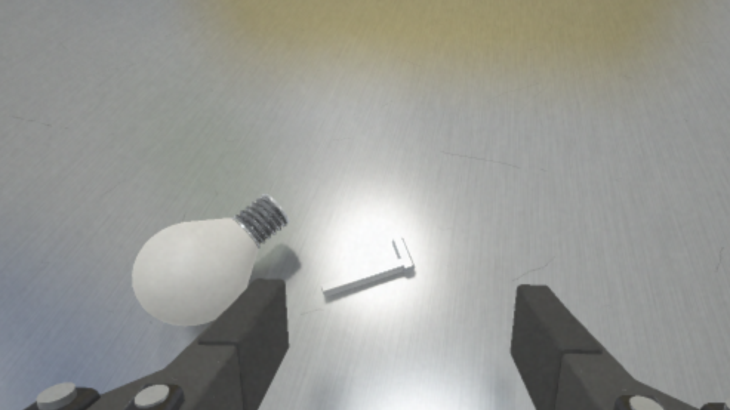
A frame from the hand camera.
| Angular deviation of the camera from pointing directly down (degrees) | 41° |
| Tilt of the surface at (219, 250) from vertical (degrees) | 41° |
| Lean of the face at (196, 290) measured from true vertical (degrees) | 31° |
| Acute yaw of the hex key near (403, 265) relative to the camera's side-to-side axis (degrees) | 15° |
